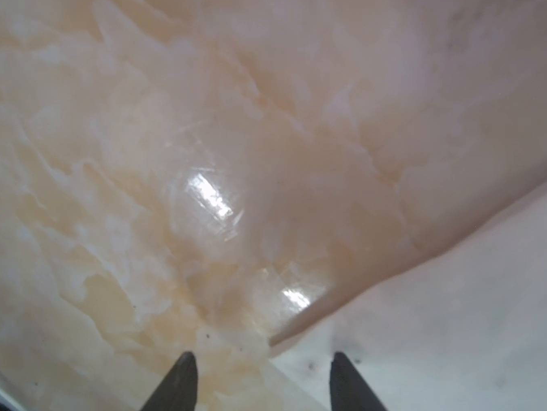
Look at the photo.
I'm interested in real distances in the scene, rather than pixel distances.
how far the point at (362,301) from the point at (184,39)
Approximately 9.3 cm.
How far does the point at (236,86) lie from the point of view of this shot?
Its depth is about 7.7 cm.
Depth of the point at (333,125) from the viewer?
I'd estimate 7.7 cm.
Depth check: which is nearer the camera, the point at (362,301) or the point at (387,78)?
The point at (387,78), by the look of it.
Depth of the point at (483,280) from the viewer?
The depth is 8.6 cm.
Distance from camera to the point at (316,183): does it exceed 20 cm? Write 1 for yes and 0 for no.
0
